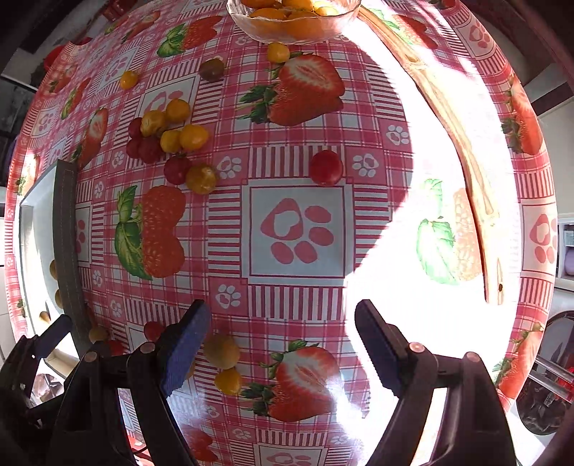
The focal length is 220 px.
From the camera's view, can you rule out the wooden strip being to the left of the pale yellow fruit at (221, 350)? Yes.
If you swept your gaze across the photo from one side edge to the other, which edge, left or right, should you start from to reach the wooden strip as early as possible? Right.
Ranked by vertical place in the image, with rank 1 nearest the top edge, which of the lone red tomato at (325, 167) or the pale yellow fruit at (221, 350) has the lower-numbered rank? The lone red tomato.
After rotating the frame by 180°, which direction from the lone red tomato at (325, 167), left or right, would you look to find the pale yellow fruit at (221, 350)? Right.
